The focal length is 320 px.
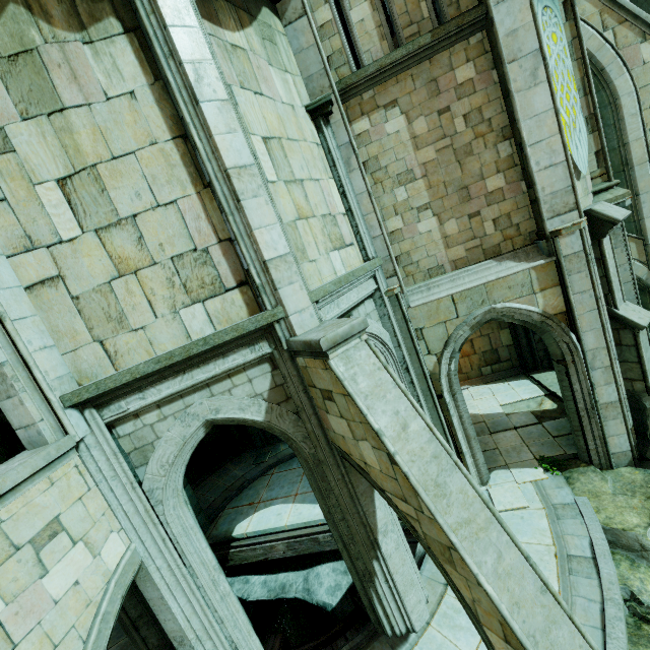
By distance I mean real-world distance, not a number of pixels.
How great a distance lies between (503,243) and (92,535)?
990 cm

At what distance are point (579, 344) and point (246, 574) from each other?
1282cm

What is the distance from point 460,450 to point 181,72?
33.8ft

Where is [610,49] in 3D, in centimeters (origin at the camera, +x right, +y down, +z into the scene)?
(920, -888, 1046)

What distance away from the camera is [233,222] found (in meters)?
4.99

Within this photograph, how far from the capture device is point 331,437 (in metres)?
5.71

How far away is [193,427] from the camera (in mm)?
5445

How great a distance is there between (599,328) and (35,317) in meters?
11.1

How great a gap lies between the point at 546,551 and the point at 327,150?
10215 mm

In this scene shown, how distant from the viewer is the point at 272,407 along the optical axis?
5664mm

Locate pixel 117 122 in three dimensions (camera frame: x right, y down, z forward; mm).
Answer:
(-3058, -2983, 4785)

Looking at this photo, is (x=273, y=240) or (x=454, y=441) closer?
(x=273, y=240)

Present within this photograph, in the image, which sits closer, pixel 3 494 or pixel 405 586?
pixel 3 494

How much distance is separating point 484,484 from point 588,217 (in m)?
7.44

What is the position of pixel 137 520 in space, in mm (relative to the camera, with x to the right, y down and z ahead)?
(-3065, 3198, 5316)

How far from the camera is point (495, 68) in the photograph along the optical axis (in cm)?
726

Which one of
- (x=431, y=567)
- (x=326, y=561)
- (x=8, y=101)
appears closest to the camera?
(x=8, y=101)

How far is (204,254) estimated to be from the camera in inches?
205

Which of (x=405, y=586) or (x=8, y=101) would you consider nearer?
(x=8, y=101)

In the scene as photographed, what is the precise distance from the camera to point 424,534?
4.52 meters

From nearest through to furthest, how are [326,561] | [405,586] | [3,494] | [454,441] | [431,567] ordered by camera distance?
[3,494] < [405,586] < [431,567] < [454,441] < [326,561]

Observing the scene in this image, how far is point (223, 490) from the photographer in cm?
1427

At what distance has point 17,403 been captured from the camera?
4.53m
